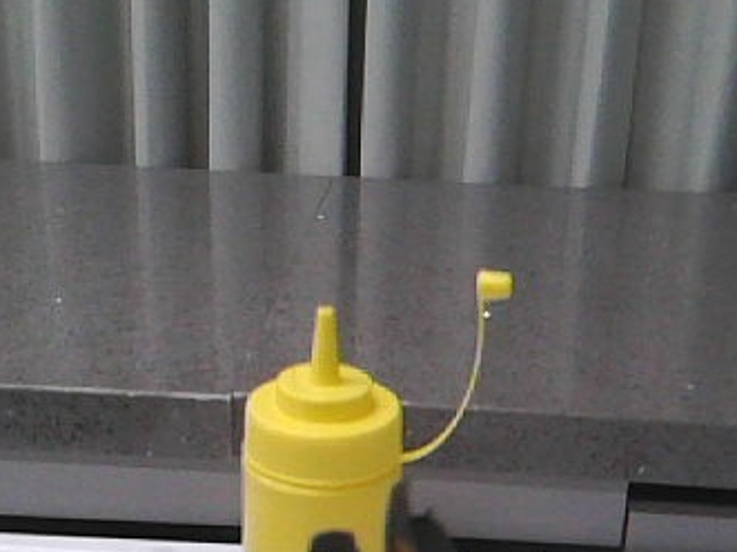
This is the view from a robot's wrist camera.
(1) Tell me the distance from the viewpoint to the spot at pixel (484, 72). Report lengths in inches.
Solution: Approx. 45.7 in
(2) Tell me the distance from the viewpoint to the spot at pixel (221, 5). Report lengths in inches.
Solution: Approx. 45.8 in
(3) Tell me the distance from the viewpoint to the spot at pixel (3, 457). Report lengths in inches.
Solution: Approx. 24.9 in
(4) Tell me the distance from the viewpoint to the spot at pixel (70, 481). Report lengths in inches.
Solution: Approx. 25.1 in
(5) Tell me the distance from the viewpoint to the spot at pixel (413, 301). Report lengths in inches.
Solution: Approx. 31.0 in
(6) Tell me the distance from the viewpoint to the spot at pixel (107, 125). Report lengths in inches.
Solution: Approx. 48.6 in
